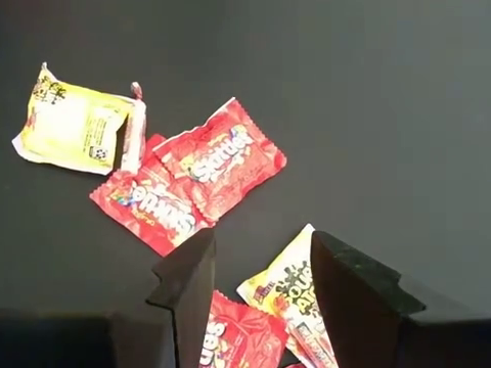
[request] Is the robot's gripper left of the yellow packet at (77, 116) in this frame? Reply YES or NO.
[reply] NO.
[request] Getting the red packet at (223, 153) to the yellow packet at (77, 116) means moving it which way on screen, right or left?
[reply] Left.
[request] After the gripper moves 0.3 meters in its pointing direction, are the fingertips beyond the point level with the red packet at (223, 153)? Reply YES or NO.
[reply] YES.
